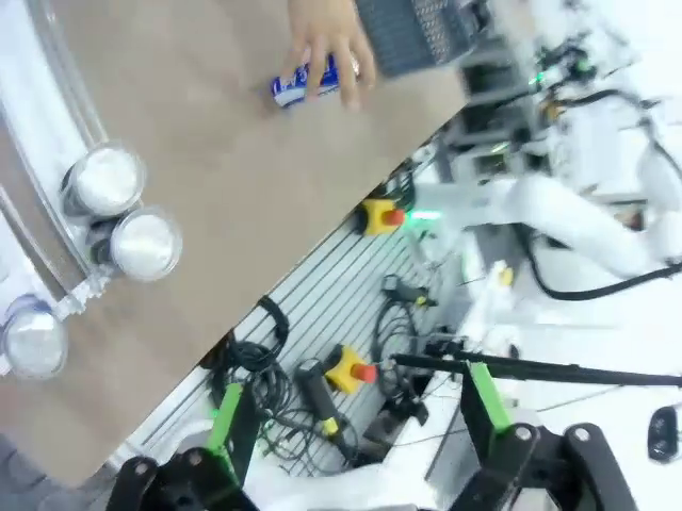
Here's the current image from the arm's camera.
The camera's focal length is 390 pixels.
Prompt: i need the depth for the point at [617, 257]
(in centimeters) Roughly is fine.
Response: 68 cm

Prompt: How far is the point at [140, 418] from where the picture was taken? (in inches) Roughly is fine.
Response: 15 in

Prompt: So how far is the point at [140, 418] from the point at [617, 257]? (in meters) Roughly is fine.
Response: 0.90 m

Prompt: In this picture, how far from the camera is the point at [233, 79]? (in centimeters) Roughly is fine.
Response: 47 cm

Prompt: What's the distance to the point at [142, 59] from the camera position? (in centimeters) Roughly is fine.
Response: 37 cm

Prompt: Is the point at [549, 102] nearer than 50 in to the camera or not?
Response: no

